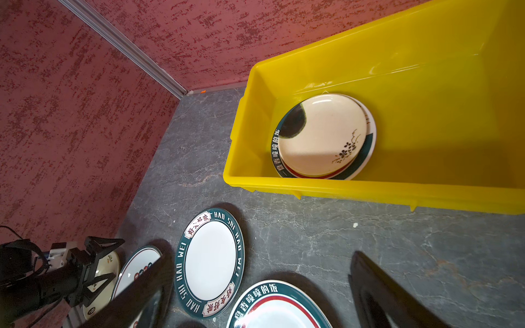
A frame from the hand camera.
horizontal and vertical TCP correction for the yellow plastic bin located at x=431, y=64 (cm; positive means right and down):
[27.3, -8.6]
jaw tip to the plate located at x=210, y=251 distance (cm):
32.7
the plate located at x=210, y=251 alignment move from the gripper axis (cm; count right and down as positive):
[-10.2, 23.8]
